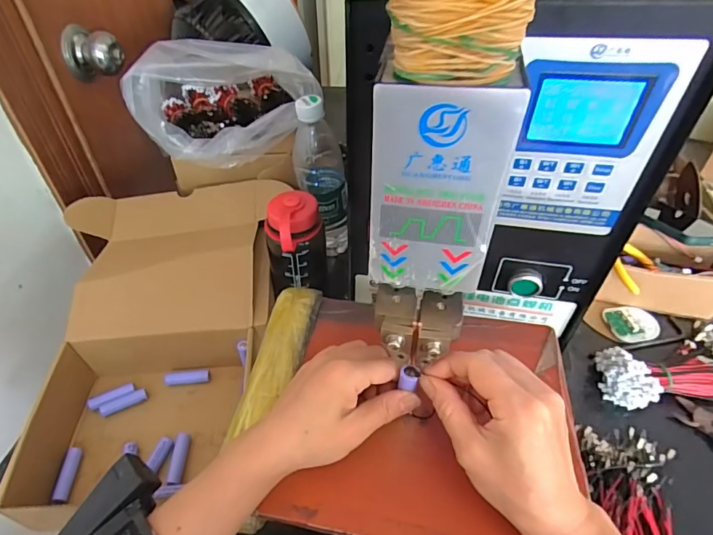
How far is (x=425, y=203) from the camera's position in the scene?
24.4cm

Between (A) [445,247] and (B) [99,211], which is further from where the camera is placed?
(B) [99,211]

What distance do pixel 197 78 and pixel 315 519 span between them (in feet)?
1.67

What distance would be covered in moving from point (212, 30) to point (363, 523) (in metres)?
0.78

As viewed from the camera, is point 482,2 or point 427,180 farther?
point 427,180

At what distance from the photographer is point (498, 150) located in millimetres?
217

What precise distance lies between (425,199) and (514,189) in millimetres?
158

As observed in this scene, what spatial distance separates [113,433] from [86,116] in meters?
0.46

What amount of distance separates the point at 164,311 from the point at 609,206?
0.46 m

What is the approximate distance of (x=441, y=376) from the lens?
1.005 ft

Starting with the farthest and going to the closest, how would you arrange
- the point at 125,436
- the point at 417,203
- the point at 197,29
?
1. the point at 197,29
2. the point at 125,436
3. the point at 417,203

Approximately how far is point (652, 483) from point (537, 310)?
0.590 feet

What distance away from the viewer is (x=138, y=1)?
733mm

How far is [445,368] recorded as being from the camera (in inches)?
12.01

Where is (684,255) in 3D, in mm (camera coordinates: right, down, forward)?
(398, -15, 580)

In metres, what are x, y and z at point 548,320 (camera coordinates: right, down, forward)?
(0.193, 0.054, 0.470)

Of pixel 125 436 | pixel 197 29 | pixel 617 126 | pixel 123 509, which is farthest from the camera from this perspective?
pixel 197 29

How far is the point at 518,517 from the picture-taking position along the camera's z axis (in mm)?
267

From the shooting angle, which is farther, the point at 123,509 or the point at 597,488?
the point at 597,488

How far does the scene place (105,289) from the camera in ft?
1.59

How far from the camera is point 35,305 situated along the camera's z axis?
0.58 m

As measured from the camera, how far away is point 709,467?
45.7 centimetres

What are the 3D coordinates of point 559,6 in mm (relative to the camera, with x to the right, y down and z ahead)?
(121, -157, 278)
